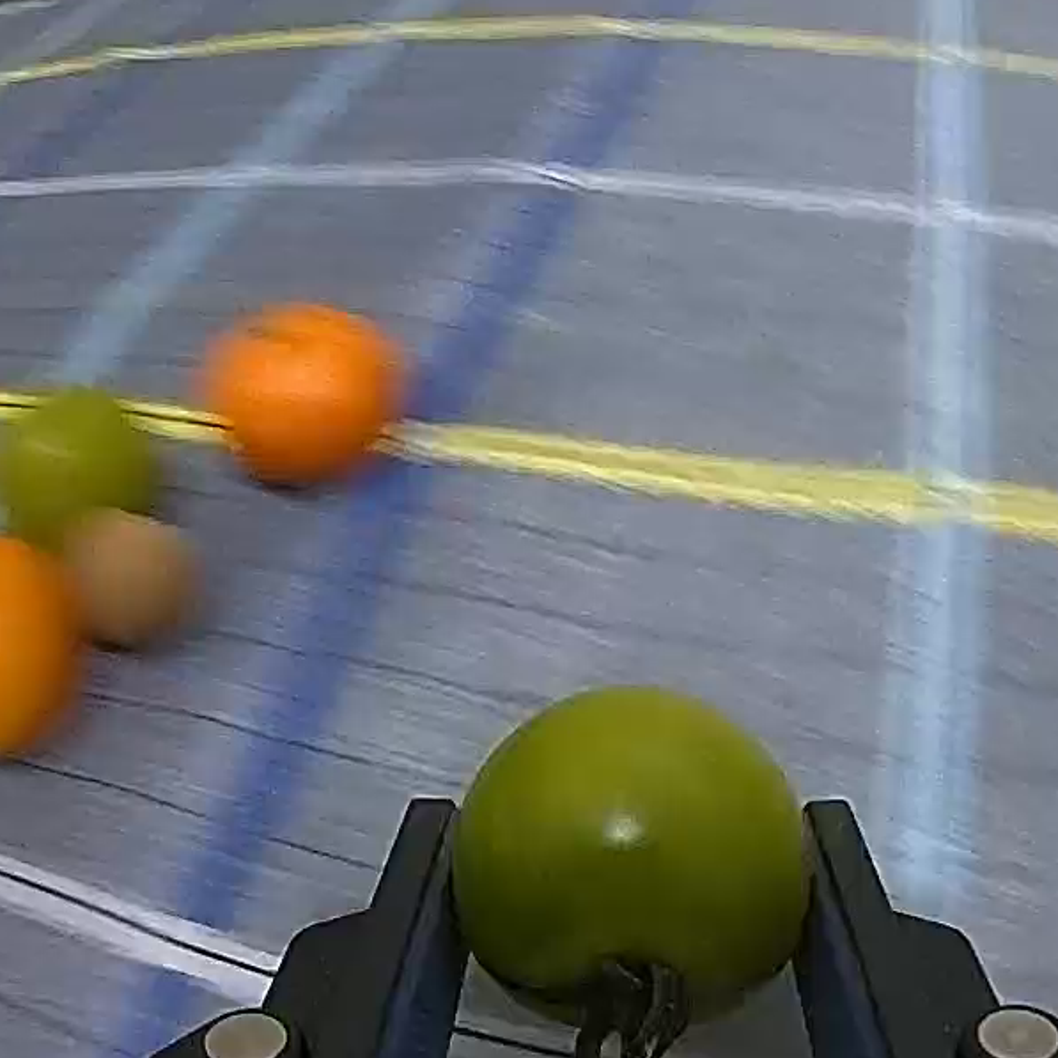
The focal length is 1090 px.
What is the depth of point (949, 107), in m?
0.30
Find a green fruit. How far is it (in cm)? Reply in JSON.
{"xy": [626, 839], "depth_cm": 9.7}
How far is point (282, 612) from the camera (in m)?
0.19
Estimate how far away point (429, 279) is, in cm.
25.7
